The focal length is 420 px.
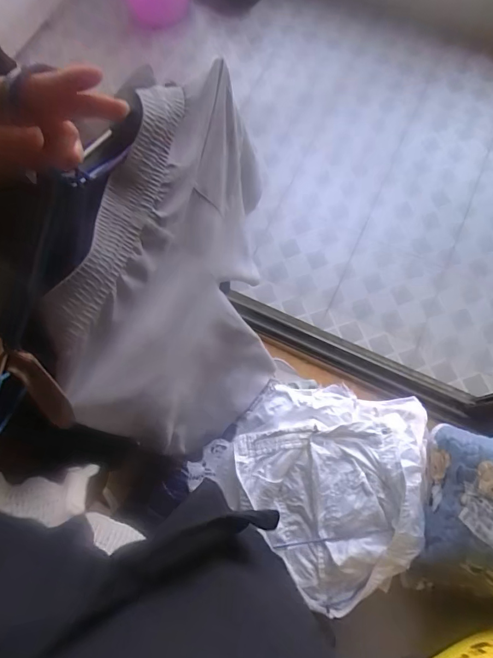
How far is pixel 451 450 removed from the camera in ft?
2.430

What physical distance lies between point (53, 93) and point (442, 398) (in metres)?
1.292

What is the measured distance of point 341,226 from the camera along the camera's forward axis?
1563 mm

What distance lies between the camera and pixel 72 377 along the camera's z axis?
0.419 metres

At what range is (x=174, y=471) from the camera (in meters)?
0.808

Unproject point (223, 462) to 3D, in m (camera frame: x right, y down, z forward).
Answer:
(-0.044, 0.260, 0.810)

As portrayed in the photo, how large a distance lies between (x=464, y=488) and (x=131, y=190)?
699 millimetres

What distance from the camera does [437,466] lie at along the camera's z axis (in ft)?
2.515

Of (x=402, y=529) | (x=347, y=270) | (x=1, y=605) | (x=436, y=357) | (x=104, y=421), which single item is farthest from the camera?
(x=347, y=270)

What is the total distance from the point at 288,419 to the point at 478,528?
35.7 cm

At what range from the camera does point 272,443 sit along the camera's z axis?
0.784 meters

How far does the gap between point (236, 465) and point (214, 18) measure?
2.260 m

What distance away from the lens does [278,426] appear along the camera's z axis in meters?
0.802

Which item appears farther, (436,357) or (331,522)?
(436,357)

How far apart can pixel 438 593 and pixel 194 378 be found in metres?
0.602

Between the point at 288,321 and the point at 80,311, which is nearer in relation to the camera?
the point at 80,311

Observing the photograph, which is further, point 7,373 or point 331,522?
point 331,522

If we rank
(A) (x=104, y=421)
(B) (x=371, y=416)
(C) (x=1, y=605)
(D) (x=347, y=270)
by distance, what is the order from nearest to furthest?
(C) (x=1, y=605)
(A) (x=104, y=421)
(B) (x=371, y=416)
(D) (x=347, y=270)

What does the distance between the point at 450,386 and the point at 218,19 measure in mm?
2065

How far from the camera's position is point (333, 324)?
137.0 centimetres

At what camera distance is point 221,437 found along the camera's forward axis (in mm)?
828

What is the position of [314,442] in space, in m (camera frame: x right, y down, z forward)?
(0.126, 0.213, 0.780)

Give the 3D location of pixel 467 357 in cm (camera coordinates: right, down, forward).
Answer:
(70.3, 9.2, 132.8)
